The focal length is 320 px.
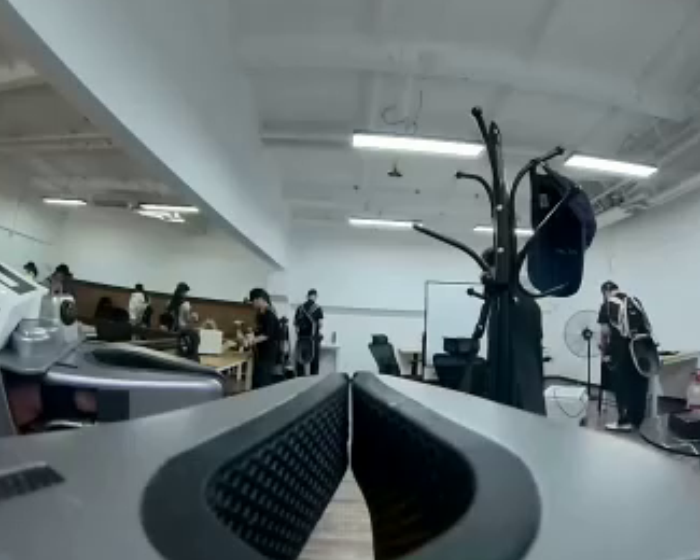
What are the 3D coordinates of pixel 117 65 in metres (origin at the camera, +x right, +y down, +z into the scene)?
(-1.243, -1.069, 1.257)

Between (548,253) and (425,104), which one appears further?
(425,104)

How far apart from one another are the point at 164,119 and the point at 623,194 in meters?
5.517

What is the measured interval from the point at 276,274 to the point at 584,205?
5405 mm

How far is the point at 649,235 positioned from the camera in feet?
12.136

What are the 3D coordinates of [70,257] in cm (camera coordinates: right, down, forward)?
(-537.9, -22.9, 517.6)

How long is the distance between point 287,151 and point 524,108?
3073mm

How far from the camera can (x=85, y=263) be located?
5.206 meters

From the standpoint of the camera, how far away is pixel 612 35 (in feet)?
6.317

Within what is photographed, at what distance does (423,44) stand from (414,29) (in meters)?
0.184

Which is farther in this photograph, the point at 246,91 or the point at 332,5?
the point at 246,91

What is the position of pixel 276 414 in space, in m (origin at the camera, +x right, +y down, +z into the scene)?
(-0.019, 0.036, 0.084)

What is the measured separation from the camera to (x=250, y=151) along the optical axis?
3.504 metres

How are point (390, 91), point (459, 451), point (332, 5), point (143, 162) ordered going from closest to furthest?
point (459, 451), point (143, 162), point (332, 5), point (390, 91)

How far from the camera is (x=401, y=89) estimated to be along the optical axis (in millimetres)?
3018

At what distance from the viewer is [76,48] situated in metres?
0.962

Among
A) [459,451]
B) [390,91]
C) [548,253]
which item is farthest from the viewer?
[390,91]

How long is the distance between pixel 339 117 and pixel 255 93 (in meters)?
1.023

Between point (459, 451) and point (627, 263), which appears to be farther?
point (627, 263)

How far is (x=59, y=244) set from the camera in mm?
5160

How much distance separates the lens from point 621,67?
2.235 meters

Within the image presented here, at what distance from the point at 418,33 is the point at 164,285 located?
17.821ft

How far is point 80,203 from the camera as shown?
4977 mm
